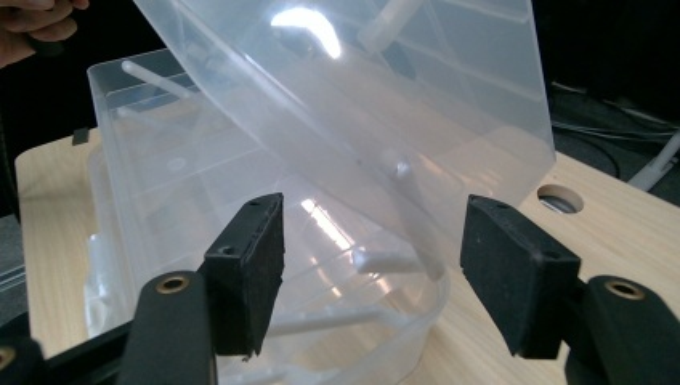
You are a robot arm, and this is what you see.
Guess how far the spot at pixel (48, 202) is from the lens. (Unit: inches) 17.2 inches.
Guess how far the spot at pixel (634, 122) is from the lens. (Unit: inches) 66.5 inches.
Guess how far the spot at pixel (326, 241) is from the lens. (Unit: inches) 14.1 inches.
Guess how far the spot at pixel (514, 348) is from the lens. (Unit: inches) 3.0 inches.
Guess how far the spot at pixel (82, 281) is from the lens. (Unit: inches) 13.8 inches.
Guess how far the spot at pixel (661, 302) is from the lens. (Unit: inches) 2.4 inches.
